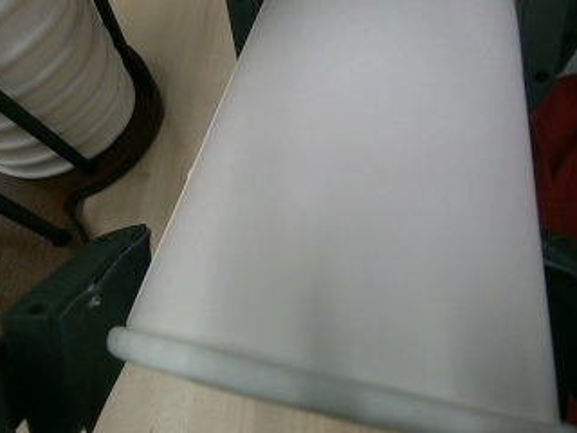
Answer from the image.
Operator: So how far away from us is the surface at [123, 20] in this picture?
[1] 14.0 inches [2] 9.6 inches
Robot: 2
Operator: What's the camera depth reading for the rolled lip at [309, 383]?
[1] 0.5 inches [2] 2.0 inches [3] 0.9 inches [4] 0.2 inches
Robot: 2
Operator: Estimate the distance between the camera and the surface at [435, 69].
[1] 3.8 inches [2] 2.6 inches
Robot: 2
Operator: Measure the straight-line distance from the rolled lip at [309, 383] to the surface at [78, 287].
[1] 2.3 inches [2] 3.3 inches [3] 1.6 inches [4] 4.6 inches
Robot: 3
Operator: is the surface at [49, 392] closer than 1 inch to the camera
[1] No [2] Yes
Robot: 1
Operator: how far past the surface at [78, 287] is the surface at [40, 31], depth-wise
[1] 2.8 inches [2] 1.7 inches
Robot: 1
Operator: Is the surface at [35, 363] further back in the scene than the surface at [554, 53]?
[1] Yes [2] No
Robot: 2
Operator: In the actual world, the surface at [40, 31] is how far from the surface at [123, 20]?
[1] 4.8 inches [2] 2.5 inches
Robot: 1
